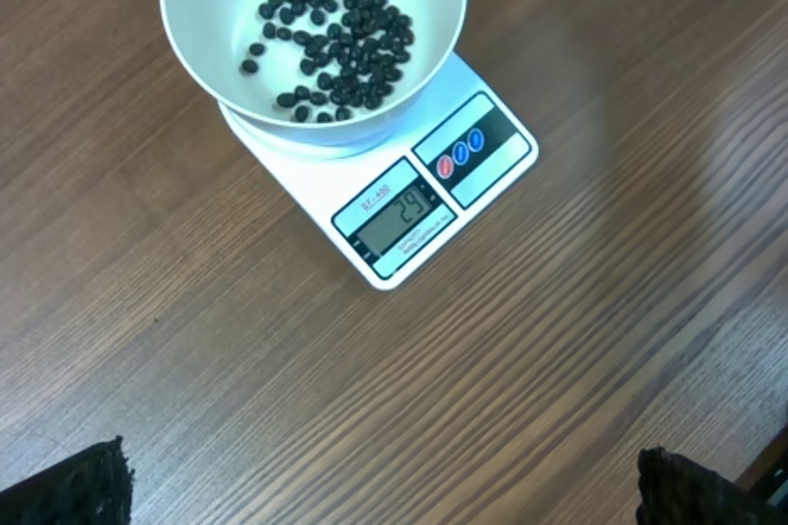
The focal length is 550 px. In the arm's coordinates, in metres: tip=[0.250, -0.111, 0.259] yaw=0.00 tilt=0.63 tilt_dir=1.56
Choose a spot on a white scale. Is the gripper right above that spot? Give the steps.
White scale: at (388, 198)
Spot straight below the gripper: (390, 401)
Error right in the picture ~ -0.003 m
Error up in the picture ~ 0.134 m
Picture right, in the arm's axes = (cos(yaw), sin(yaw)) = (cos(0.00), sin(0.00)) = (1.000, 0.000)
Picture up, in the arm's axes = (-sin(yaw), cos(yaw)) = (0.000, 1.000)
Move = error right * picture right + error up * picture up = -0.003 * (1.000, 0.000) + 0.134 * (0.000, 1.000) = (-0.003, 0.134) m
Goal = tip + move = (0.250, -0.111) + (-0.003, 0.134) = (0.247, 0.023) m
Distance to move = sqrt((-0.003)**2 + 0.134**2) = 0.134 m
Lined up (within 0.02 m)? 0.134 >= 0.02, so no
